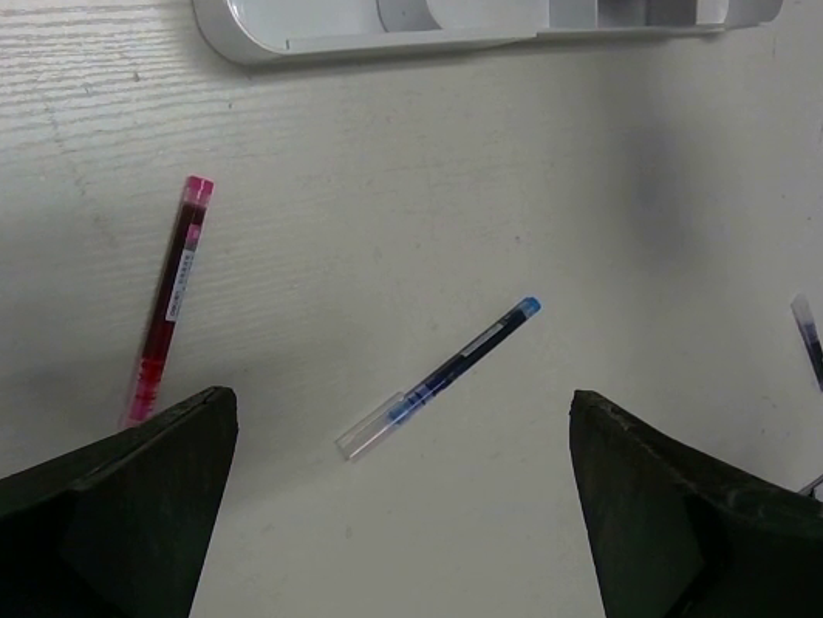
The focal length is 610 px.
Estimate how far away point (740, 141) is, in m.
0.436
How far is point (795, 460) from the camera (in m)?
0.619
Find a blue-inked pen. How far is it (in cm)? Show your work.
Pixel: (399, 406)
Endpoints: (343, 453), (538, 302)
Size in the image = sqrt((538 - 343)^2 + (453 - 302)^2) = 247 px
True size: about 14.2 cm
Distance from the camera = focal length * true size / size in the image = 610 * 14.2 / 247 = 35.1 cm
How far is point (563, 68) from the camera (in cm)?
33.4
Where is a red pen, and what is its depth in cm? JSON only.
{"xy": [197, 192], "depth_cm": 24.3}
